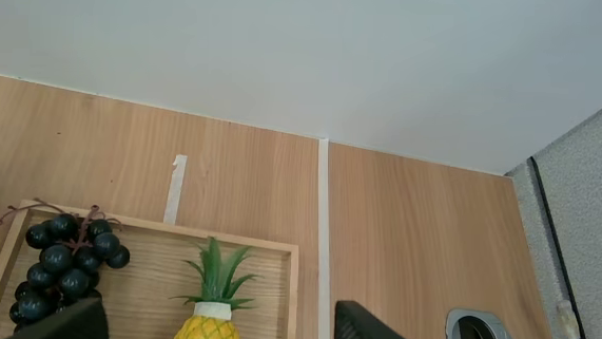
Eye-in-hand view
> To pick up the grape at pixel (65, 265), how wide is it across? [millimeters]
22 mm
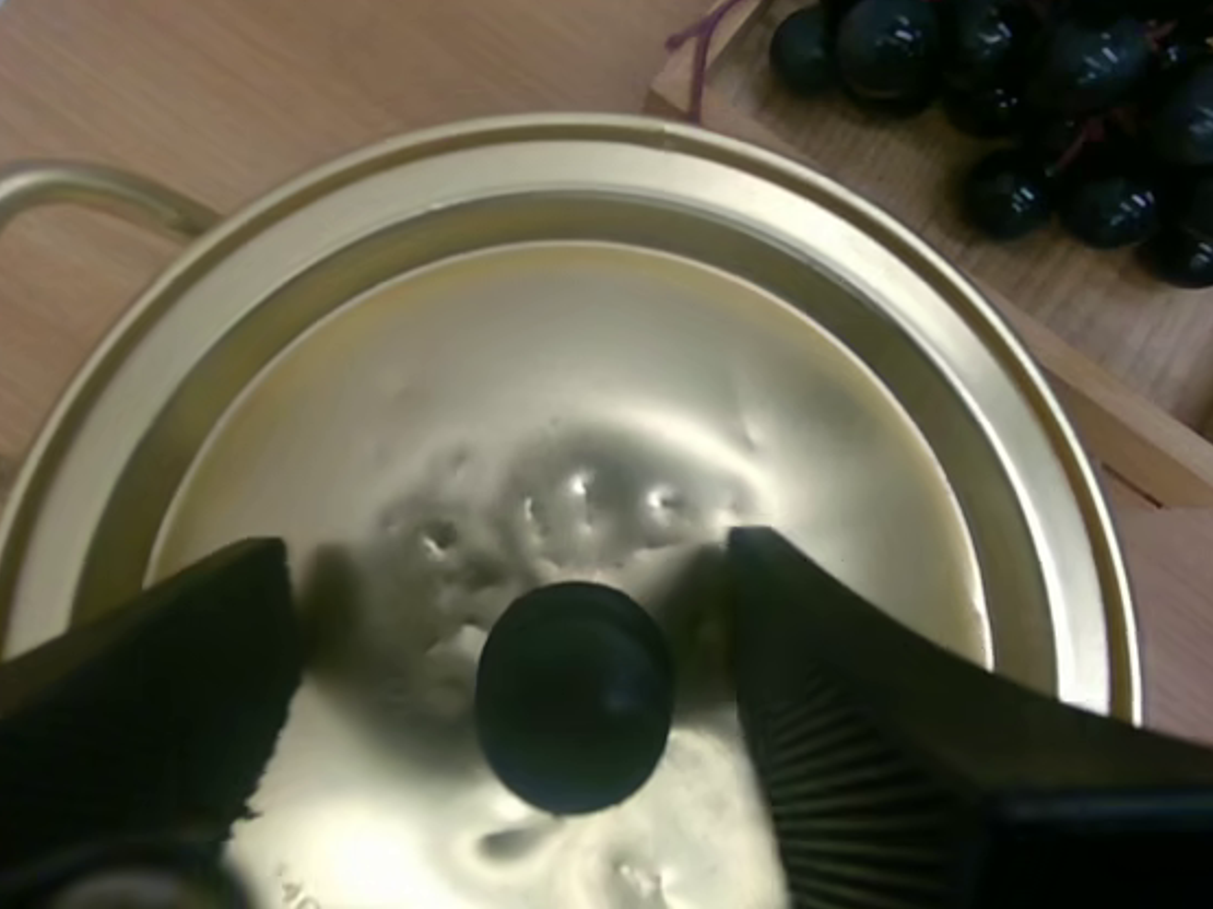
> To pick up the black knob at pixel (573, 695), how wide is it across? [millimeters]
24 mm
